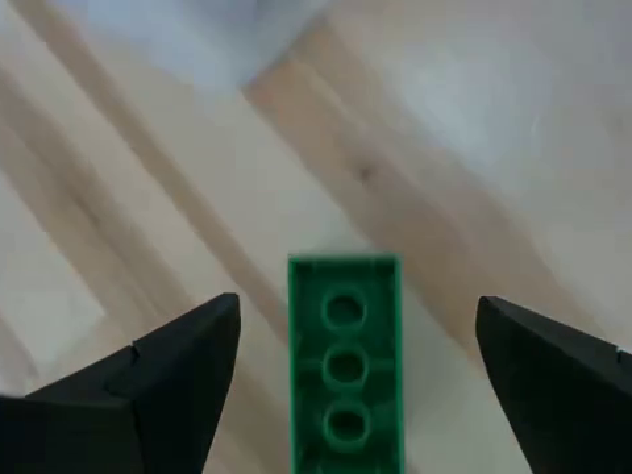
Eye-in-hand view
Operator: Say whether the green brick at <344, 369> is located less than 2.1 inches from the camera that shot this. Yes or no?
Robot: No.
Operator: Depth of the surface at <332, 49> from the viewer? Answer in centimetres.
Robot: 14.6 centimetres.
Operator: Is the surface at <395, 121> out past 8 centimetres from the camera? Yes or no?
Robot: Yes.
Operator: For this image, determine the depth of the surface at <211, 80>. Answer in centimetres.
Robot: 15.0 centimetres.
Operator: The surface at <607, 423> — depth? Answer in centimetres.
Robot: 6.4 centimetres.
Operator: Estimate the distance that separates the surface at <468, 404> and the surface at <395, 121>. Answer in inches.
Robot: 3.8 inches.
